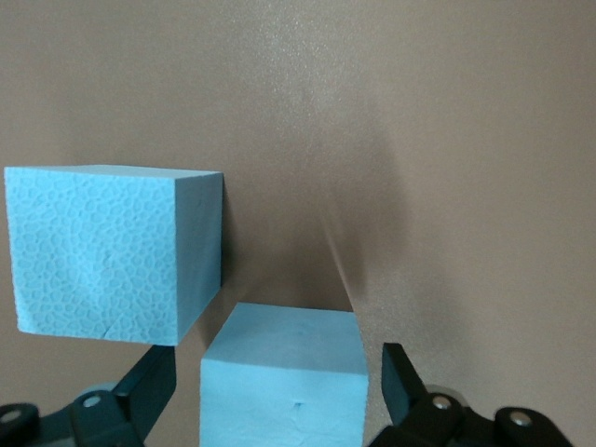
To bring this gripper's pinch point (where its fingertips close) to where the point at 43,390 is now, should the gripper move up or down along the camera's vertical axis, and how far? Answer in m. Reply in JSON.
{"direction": "down", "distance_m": 0.030}

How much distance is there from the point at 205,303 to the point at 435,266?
111 mm

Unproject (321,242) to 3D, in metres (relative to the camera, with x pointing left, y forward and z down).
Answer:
(-0.010, 0.179, 0.007)

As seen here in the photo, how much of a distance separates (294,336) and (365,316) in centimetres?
4.6

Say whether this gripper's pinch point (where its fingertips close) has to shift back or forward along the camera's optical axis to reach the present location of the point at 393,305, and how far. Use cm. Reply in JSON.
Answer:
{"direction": "forward", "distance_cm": 1.9}

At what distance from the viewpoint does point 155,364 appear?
132mm

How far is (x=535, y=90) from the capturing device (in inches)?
6.36

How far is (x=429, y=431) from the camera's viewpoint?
9.0 cm

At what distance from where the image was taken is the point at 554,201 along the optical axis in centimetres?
17.0

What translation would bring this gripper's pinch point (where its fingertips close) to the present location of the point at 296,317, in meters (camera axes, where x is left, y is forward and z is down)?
(-0.008, 0.010, -0.019)

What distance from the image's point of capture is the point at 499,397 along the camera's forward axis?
189mm

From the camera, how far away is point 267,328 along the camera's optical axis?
16.0cm

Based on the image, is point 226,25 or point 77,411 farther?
point 226,25

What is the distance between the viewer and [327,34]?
0.531ft

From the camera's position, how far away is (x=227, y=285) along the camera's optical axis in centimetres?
18.5

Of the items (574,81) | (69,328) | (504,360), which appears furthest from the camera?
(504,360)

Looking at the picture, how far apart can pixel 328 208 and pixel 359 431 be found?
96 millimetres

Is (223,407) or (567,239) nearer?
(223,407)

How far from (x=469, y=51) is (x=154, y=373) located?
187 mm

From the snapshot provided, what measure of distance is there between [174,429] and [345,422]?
122 millimetres

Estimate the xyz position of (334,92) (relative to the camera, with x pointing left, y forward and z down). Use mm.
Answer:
(-16, 166, -62)

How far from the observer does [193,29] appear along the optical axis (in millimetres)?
164

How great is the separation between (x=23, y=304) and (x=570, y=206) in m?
0.233

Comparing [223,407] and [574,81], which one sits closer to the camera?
[223,407]

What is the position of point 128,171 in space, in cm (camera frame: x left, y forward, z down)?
(6.6, 13.7, -2.1)

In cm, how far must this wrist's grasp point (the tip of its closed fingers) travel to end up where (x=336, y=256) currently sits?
5.8

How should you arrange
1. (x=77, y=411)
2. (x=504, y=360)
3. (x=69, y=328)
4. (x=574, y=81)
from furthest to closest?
(x=504, y=360) → (x=574, y=81) → (x=69, y=328) → (x=77, y=411)
